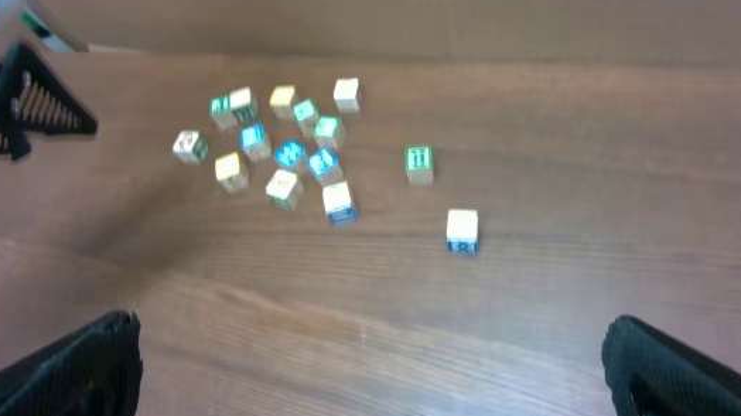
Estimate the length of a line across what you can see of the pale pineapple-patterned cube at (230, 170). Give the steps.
Physical size ≈ 4.4 cm
Endpoints: (226, 156), (237, 190)
Size in pixels = √((237 − 226)² + (190 − 156)²) = 36 px
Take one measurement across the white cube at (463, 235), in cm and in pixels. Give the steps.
Physical size ≈ 4.3 cm
Endpoints: (463, 210), (463, 252)
Size in pixels = 252 − 210 = 42 px
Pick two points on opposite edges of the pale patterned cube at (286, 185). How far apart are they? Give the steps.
Physical size ≈ 4.3 cm
Endpoints: (276, 206), (293, 173)
Size in pixels = √((293 − 276)² + (206 − 173)²) = 37 px
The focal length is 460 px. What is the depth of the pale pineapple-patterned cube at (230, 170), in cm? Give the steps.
Distance from the camera = focal length × physical size ÷ size in pixels = 460 × 4.4 ÷ 36 = 56.2 cm
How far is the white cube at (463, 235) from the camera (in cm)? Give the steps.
Distance from the camera = focal length × physical size ÷ size in pixels = 460 × 4.3 ÷ 42 = 47.1 cm
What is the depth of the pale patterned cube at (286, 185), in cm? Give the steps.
Distance from the camera = focal length × physical size ÷ size in pixels = 460 × 4.3 ÷ 37 = 53.5 cm
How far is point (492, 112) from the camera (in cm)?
57.5
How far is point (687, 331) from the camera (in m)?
0.39
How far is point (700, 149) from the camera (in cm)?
48.6
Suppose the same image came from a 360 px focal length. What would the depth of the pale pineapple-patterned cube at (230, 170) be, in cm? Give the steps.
Distance from the camera = focal length × physical size ÷ size in pixels = 360 × 4.4 ÷ 36 = 44.0 cm
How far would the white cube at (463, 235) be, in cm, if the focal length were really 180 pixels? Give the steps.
Distance from the camera = focal length × physical size ÷ size in pixels = 180 × 4.3 ÷ 42 = 18.4 cm
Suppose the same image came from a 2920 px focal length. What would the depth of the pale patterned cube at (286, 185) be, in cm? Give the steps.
Distance from the camera = focal length × physical size ÷ size in pixels = 2920 × 4.3 ÷ 37 = 339.4 cm
